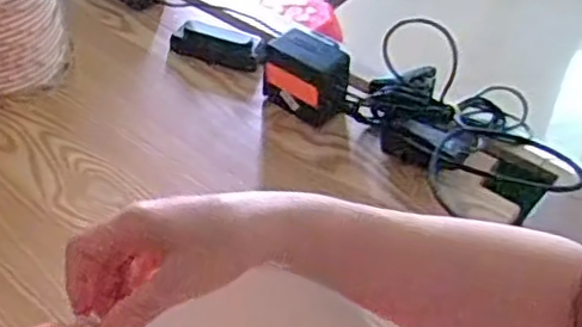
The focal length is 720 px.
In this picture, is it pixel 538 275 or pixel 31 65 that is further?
pixel 31 65

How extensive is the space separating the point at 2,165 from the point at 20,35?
13.7 centimetres

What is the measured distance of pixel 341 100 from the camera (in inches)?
28.13

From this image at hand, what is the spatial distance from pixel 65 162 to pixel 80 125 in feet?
0.179

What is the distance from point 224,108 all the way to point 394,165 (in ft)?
0.592

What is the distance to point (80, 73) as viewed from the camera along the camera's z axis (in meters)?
0.791

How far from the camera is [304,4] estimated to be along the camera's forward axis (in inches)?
47.56

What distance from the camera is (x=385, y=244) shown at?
44.0 cm

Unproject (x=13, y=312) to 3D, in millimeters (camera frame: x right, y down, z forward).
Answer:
(-221, 119, 561)

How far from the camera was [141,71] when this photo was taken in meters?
0.800

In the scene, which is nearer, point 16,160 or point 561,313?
point 561,313

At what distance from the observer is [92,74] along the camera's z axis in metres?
0.793

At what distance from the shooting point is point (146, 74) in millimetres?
793

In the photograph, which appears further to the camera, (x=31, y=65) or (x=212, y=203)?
(x=31, y=65)

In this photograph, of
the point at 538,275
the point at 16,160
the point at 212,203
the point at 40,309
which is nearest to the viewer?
the point at 212,203

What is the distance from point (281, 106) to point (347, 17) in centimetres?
183.1

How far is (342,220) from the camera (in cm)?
43.2

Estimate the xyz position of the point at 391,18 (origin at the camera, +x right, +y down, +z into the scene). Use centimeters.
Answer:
(34.5, -51.5, 259.9)

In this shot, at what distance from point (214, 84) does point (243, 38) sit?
63 mm

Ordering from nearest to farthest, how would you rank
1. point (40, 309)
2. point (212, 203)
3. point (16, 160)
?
point (212, 203) < point (40, 309) < point (16, 160)

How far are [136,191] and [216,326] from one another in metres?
0.219

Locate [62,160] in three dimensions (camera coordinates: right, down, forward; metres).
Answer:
(-0.223, -0.002, 0.685)

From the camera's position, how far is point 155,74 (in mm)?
793
